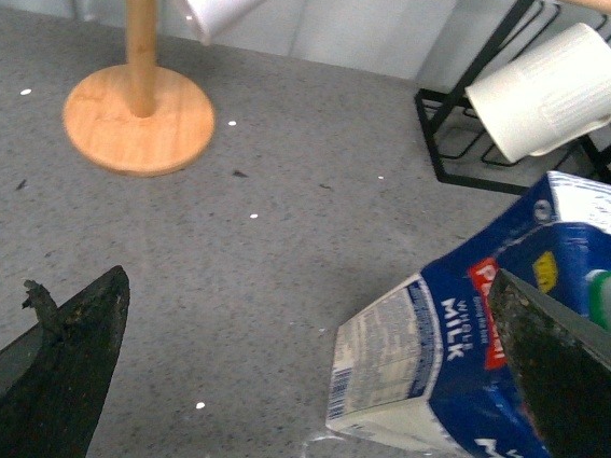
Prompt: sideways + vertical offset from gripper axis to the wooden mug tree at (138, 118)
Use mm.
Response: Left: 120 millimetres / down: 52 millimetres

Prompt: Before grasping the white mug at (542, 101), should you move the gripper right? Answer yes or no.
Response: Yes

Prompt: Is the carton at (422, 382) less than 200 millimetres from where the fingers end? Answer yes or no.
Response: Yes

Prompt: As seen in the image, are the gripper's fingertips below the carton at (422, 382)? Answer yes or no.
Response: No

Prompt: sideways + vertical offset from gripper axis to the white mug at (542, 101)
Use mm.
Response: Right: 217 millimetres / down: 30 millimetres

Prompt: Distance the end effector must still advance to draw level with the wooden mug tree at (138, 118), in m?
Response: 0.289 metres

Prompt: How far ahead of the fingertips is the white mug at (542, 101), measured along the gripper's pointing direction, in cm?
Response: 26.5 centimetres

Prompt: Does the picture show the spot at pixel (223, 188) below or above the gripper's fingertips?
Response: Above

